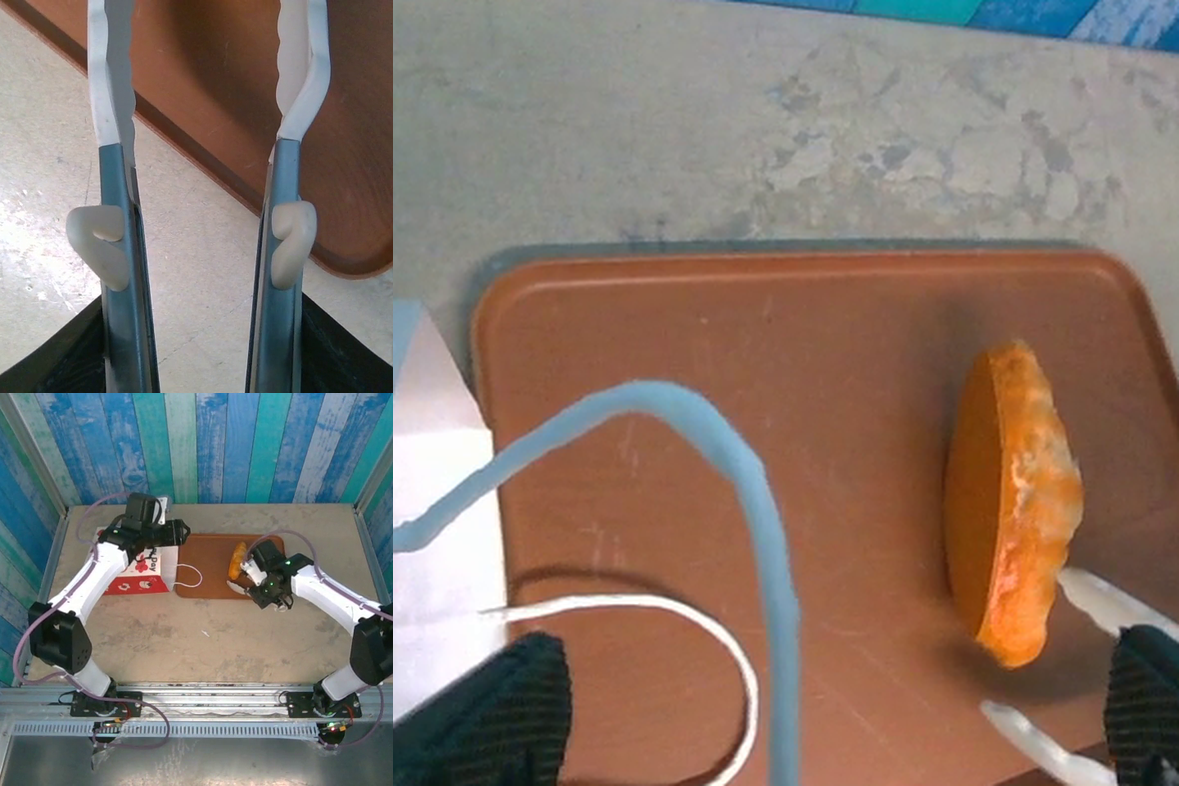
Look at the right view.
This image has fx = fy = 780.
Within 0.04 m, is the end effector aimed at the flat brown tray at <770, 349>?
No
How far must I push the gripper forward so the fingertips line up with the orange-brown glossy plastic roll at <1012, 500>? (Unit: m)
About 0.197 m
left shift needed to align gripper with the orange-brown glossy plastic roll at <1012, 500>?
No
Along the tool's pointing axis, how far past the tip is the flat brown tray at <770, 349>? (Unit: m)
About 0.270 m
